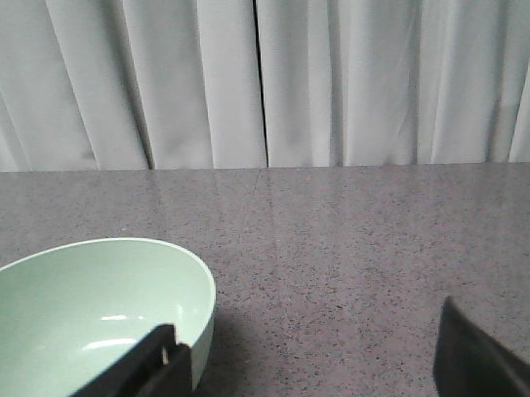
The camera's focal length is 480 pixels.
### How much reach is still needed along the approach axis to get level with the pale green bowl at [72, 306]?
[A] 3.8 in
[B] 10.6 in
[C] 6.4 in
B

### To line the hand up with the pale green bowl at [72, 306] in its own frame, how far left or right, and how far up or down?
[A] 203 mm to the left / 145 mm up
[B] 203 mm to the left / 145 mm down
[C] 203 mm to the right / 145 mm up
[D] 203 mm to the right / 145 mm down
B

